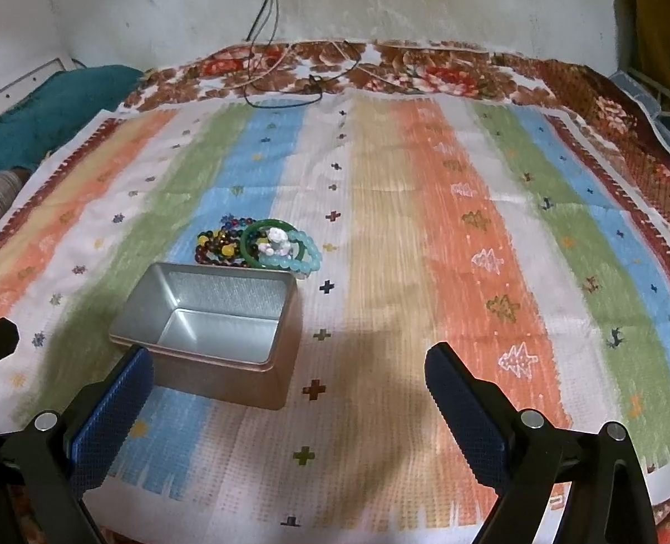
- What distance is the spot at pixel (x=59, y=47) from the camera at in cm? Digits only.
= 78.6
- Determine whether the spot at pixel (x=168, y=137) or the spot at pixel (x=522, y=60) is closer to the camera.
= spot at pixel (x=168, y=137)
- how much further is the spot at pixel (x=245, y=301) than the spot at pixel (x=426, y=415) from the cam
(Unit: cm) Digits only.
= 6.0
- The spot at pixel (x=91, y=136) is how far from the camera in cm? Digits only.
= 70.5
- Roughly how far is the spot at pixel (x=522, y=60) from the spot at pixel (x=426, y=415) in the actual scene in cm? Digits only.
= 110.1
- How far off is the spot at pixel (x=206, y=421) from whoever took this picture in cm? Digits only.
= 24.4
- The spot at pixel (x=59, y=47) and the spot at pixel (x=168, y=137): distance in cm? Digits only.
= 92.9
